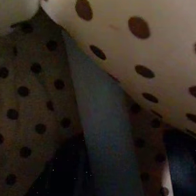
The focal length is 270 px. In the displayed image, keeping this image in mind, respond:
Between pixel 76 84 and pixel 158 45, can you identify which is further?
pixel 76 84

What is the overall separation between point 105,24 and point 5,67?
0.160ft

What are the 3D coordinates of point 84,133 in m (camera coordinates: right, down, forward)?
(-0.004, 0.012, 0.088)

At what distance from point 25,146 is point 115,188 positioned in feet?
0.115

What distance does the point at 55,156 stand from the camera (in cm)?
8.4

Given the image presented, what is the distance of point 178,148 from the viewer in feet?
0.265

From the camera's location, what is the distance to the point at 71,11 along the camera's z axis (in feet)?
0.210

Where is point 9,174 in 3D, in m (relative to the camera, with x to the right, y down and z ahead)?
(-0.031, 0.027, 0.093)

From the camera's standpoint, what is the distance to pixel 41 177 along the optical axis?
7.5 cm

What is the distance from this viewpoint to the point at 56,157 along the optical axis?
83 millimetres

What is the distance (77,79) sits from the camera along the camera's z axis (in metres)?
0.087

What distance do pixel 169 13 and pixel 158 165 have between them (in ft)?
0.202

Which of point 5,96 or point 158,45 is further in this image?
point 5,96

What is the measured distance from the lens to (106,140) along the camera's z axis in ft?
0.283

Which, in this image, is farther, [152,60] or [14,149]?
[14,149]

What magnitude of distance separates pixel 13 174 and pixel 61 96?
32 mm

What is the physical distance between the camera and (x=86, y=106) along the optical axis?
8.6 cm

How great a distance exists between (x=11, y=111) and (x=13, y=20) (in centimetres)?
3.7

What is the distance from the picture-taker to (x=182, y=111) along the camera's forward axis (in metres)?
0.068

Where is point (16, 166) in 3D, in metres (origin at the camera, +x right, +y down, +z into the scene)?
(-0.029, 0.024, 0.094)
